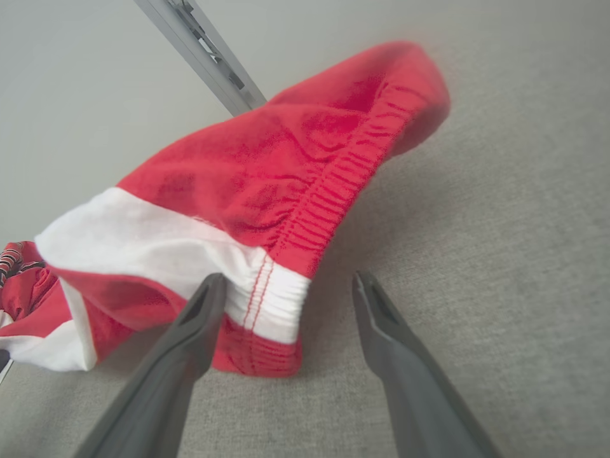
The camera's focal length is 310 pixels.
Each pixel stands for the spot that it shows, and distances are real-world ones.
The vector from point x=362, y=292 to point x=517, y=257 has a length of 50 millimetres.
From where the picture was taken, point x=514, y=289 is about 94 millimetres away.
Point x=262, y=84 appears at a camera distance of 568 millimetres.
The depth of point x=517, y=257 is 100 millimetres.
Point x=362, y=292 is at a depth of 94 millimetres.
